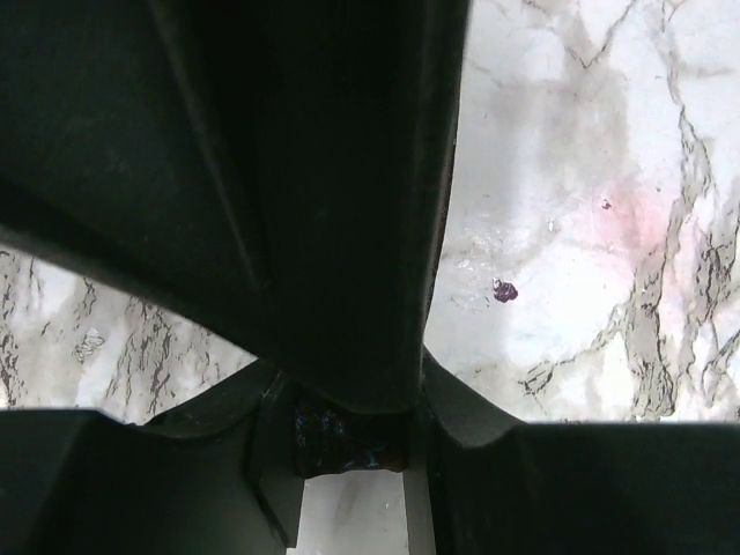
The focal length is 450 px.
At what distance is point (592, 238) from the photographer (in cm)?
16.2

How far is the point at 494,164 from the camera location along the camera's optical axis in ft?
0.530

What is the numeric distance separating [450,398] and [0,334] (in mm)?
150

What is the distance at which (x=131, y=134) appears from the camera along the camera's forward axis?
0.049 m

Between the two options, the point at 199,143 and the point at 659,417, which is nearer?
the point at 199,143

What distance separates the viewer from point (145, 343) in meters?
0.150

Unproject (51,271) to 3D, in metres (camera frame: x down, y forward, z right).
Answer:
(-0.004, 0.150, -0.107)

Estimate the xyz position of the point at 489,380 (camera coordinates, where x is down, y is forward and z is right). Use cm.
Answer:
(3.4, 15.7, 4.0)

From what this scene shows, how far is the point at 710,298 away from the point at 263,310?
0.171 m

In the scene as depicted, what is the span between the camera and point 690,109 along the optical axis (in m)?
0.168

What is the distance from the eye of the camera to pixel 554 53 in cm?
16.5

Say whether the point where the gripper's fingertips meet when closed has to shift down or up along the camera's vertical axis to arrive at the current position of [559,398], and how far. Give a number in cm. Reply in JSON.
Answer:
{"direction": "down", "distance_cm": 2.2}

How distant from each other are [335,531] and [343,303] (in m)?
0.117

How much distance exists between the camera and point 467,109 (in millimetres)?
162

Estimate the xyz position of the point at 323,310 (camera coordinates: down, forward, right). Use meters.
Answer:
(0.004, 0.067, -0.007)

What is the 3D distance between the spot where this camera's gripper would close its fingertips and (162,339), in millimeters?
64

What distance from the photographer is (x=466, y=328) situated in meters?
0.158

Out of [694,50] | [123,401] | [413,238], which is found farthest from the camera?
[694,50]

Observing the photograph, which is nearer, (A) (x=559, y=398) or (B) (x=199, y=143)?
(B) (x=199, y=143)

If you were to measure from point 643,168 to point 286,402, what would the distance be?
0.510ft

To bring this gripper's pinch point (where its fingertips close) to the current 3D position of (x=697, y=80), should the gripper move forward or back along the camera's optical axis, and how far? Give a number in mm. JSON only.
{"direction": "forward", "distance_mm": 20}

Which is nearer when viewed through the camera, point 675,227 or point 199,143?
point 199,143

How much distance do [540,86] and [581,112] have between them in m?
0.018

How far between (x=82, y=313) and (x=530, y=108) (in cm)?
17.1

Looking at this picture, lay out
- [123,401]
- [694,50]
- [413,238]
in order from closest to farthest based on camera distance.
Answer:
[413,238] → [123,401] → [694,50]

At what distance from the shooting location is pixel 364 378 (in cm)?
7.8

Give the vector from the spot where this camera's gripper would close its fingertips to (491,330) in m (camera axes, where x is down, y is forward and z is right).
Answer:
(-0.002, 0.009, 0.048)
